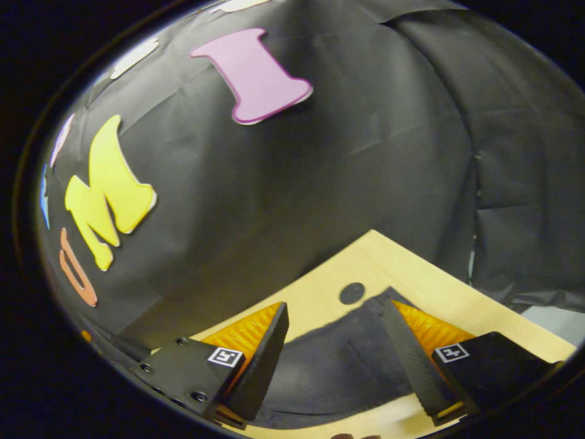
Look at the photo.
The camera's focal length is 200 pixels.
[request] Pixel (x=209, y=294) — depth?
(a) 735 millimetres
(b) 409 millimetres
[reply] (b)
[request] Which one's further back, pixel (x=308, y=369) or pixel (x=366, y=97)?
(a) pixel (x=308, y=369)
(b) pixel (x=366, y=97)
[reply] (b)
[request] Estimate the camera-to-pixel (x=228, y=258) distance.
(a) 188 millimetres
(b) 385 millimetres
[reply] (b)
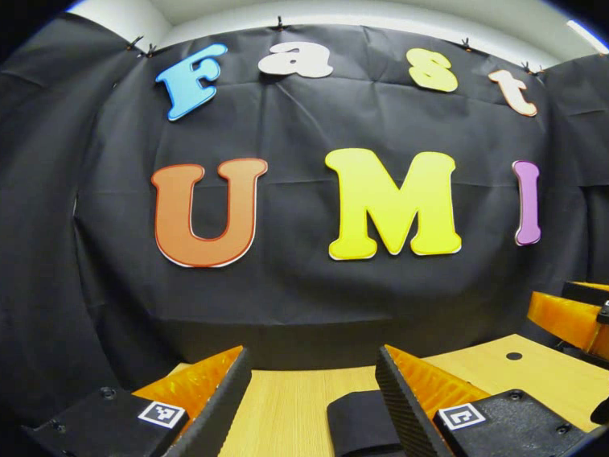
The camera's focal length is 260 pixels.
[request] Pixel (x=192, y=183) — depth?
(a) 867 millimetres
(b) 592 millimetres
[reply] (b)
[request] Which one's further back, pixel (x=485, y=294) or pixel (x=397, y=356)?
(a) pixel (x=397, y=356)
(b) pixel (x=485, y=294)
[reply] (b)
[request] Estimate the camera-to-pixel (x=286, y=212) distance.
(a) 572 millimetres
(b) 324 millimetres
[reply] (a)
